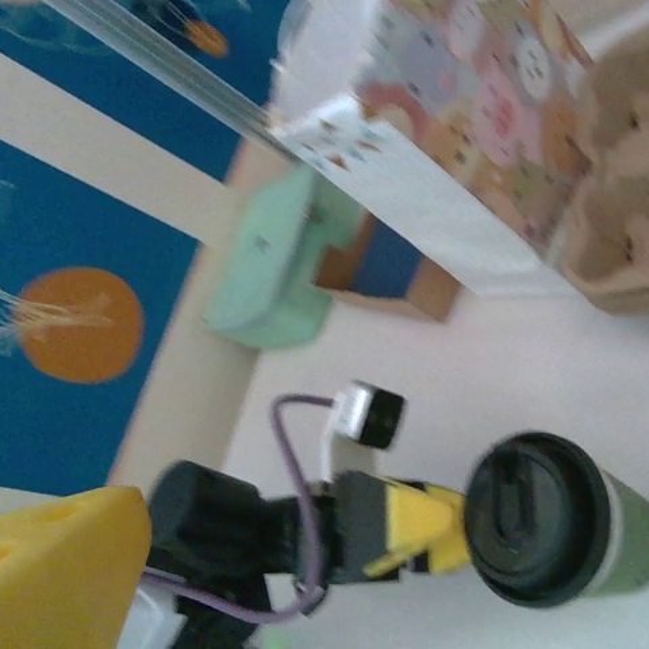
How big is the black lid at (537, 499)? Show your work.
Real size ≈ 8.5 cm
Edge pixels: (537, 433), (537, 606)
Size in pixels = 606 - 433 = 173 px
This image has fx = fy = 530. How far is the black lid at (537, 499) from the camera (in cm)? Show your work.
Distance = focal length * real size / size in pixels = 530 * 8.5 / 173 = 26.0 cm
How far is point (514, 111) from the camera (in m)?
0.369
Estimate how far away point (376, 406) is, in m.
0.366
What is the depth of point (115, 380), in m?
0.754
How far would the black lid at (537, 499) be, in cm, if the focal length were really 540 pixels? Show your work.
Distance = focal length * real size / size in pixels = 540 * 8.5 / 173 = 26.5 cm
